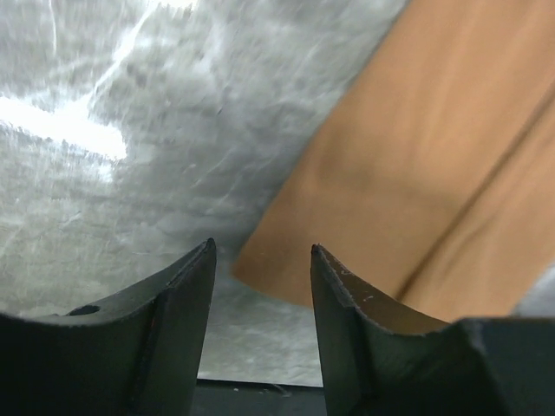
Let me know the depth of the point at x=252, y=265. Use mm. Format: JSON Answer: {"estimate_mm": 170}
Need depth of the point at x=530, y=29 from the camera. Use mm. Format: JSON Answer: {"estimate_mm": 159}
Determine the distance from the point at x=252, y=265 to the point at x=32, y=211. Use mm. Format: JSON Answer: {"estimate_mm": 97}
